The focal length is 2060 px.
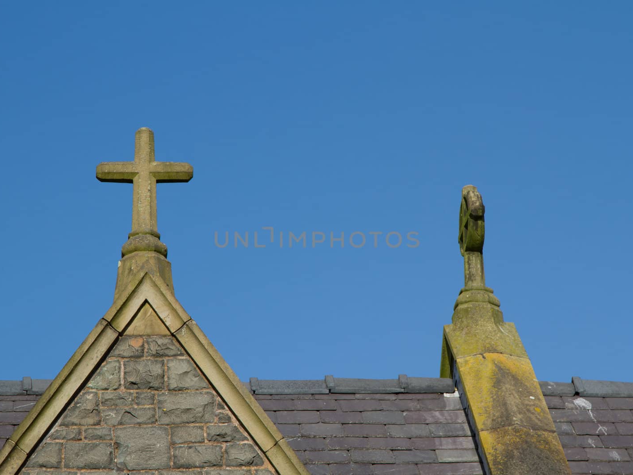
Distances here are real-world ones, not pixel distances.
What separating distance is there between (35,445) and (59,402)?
0.36 metres

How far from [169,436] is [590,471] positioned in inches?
204

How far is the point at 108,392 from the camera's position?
14.0m

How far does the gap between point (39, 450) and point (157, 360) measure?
1.15m

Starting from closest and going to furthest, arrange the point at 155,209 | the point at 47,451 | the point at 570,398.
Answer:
1. the point at 47,451
2. the point at 155,209
3. the point at 570,398

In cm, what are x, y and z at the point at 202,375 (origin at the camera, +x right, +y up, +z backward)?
(-78, -95, -1416)

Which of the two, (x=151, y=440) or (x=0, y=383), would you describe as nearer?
(x=151, y=440)

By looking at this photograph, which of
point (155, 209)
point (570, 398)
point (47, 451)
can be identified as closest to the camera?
point (47, 451)

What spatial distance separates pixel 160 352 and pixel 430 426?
15.3ft

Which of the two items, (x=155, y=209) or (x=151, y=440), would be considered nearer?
(x=151, y=440)

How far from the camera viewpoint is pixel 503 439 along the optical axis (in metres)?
16.8

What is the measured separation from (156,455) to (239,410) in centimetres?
65

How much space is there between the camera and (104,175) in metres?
16.4

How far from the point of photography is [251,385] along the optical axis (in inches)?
754

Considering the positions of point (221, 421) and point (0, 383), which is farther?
point (0, 383)

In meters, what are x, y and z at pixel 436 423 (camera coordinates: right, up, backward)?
(1.07, -1.67, -18.44)

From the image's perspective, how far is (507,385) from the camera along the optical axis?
17.6m

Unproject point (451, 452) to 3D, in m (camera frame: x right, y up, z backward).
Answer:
(1.16, -1.85, -17.69)

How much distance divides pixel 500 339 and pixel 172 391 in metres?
5.13

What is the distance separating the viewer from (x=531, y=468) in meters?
16.1

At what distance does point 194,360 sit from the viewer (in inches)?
559

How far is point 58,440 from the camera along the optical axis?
1361cm

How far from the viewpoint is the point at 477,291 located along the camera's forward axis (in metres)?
19.1
